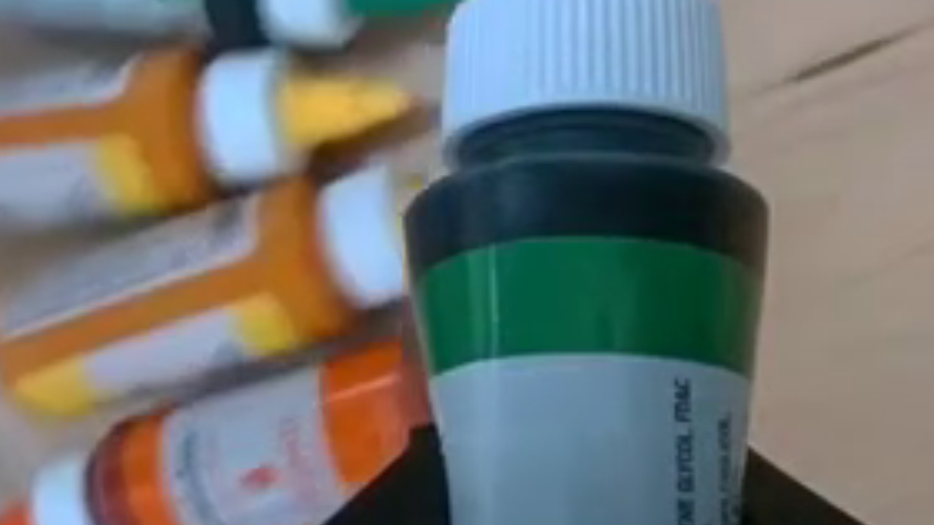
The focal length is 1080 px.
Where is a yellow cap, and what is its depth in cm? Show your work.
Position in the image: (334, 104)
Endpoints: (280, 111), (410, 111)
Size in pixels = 410 - 280 = 130 px
Physical size ≈ 2.7 cm
Depth = focal length * physical size / size in pixels = 1080 * 2.7 / 130 = 22.4 cm
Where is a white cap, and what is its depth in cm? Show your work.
Position in the image: (576, 34)
Endpoints: (447, 58), (723, 62)
Size in pixels = sqrt((723 - 447)^2 + (62 - 58)^2) = 276 px
Physical size ≈ 2.5 cm
Depth = focal length * physical size / size in pixels = 1080 * 2.5 / 276 = 9.8 cm
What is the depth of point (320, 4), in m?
0.220
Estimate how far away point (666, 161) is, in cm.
8.7
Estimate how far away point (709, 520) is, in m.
0.083
